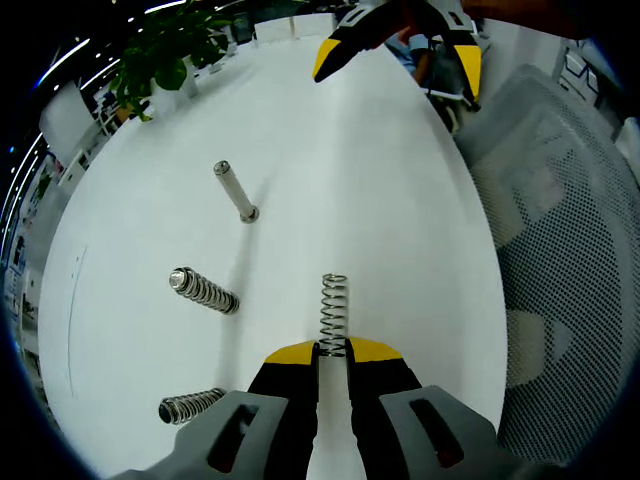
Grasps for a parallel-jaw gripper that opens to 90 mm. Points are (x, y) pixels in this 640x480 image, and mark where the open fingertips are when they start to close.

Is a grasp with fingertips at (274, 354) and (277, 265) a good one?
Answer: No

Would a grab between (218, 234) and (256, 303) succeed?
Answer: No

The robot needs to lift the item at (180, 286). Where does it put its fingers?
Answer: [[188, 304], [231, 282]]

